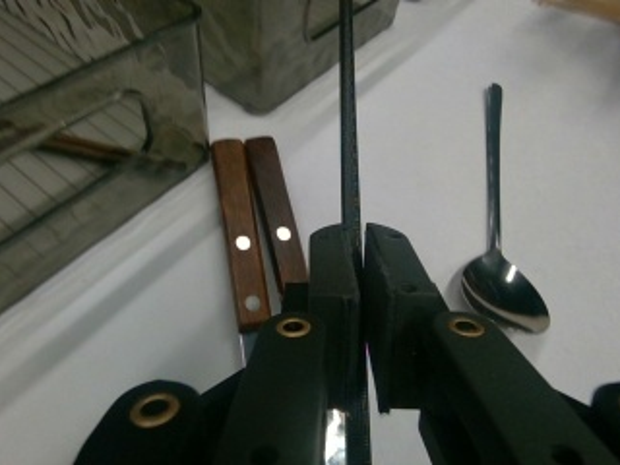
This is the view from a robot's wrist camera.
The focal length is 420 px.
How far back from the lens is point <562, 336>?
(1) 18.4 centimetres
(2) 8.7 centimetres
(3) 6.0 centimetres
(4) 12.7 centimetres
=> 1
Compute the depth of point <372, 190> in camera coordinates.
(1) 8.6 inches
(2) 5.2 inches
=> 1
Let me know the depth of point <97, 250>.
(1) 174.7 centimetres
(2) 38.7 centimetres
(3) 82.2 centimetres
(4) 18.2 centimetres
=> 4
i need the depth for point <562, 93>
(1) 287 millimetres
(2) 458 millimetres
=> 1
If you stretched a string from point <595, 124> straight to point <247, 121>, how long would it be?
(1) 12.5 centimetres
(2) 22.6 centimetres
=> 2
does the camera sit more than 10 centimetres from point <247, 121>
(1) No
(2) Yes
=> 2
